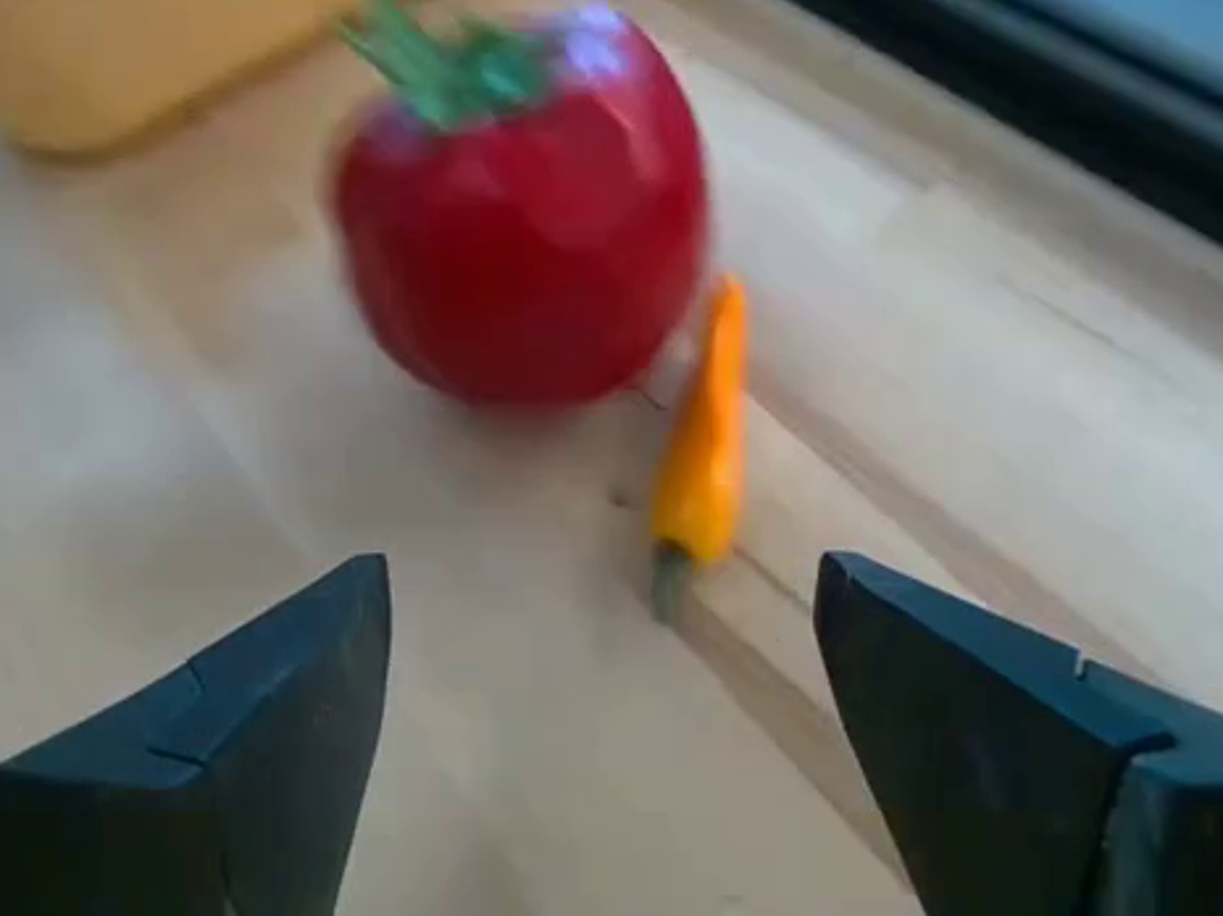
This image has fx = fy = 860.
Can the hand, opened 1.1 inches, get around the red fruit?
No.

